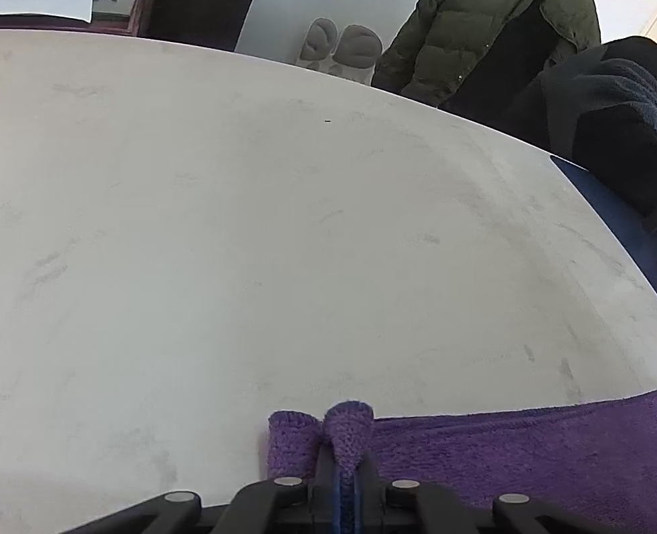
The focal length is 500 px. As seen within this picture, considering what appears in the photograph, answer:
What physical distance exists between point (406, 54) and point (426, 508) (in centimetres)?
122.0

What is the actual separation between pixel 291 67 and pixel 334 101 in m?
0.067

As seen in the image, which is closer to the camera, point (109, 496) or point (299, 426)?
point (109, 496)

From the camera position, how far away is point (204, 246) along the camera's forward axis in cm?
23.1

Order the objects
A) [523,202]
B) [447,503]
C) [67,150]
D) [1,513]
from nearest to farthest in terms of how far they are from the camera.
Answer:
[447,503] < [1,513] < [67,150] < [523,202]

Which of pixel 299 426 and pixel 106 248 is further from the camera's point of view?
pixel 106 248

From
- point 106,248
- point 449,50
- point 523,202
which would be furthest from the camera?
point 449,50

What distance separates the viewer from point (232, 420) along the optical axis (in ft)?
0.560

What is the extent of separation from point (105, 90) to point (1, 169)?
4.58 inches

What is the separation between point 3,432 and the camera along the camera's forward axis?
5.20 inches

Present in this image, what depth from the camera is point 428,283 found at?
27.7 cm

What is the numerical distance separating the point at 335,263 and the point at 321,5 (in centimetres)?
179.2

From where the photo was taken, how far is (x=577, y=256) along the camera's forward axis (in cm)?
40.0

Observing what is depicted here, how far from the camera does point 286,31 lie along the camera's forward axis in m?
1.776

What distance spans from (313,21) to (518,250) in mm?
1715

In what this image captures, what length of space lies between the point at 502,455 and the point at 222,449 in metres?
0.118

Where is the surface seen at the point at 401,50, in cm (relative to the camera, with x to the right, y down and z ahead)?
(17.4, -54.5, 116.1)

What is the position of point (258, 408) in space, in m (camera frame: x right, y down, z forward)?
(-0.026, 0.051, 0.179)

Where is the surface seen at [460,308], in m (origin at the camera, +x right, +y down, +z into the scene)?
(0.073, 0.022, 0.272)

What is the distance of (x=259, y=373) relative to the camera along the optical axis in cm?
19.0

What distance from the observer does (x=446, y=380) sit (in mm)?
226

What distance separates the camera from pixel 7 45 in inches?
12.66

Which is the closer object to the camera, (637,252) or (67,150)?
(67,150)
